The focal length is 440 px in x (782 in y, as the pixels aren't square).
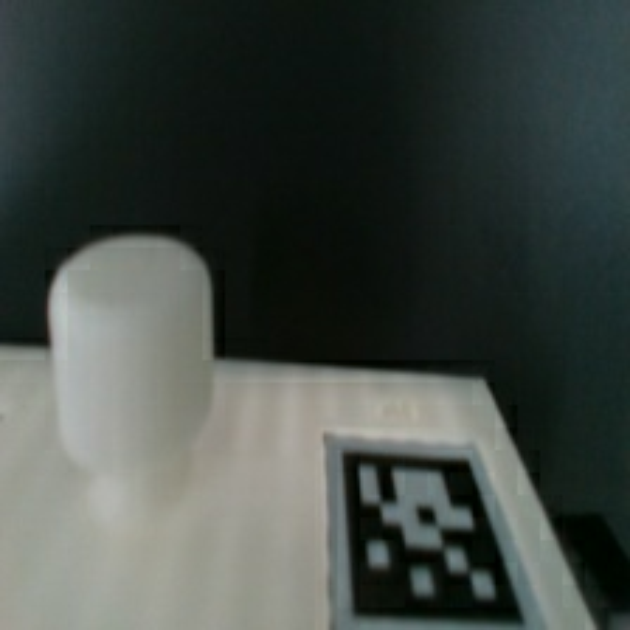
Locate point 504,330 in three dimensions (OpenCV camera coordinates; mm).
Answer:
(35, 2, 83)

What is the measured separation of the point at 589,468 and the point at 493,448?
3.2 centimetres

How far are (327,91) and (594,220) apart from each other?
1.95 inches

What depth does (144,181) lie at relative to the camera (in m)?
0.08

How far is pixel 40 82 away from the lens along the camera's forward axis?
0.240 ft

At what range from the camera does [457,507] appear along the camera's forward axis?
0.204 ft

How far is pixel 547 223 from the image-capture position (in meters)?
0.08

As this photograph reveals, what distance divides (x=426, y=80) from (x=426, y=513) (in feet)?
0.13

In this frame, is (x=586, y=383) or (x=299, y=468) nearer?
(x=299, y=468)

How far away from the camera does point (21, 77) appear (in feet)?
0.24

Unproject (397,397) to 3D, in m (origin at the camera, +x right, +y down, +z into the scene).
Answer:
(0.014, 0.009, 0.079)

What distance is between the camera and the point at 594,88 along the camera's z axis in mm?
75

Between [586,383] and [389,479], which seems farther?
[586,383]

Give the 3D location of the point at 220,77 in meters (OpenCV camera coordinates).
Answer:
(-0.016, -0.022, 0.073)

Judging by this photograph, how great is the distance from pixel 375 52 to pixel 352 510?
0.137 feet

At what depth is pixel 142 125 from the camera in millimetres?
75

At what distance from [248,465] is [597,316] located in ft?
0.22

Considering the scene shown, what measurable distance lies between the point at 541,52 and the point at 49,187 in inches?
3.31

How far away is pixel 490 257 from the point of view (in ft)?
0.26

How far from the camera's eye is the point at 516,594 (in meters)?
0.05
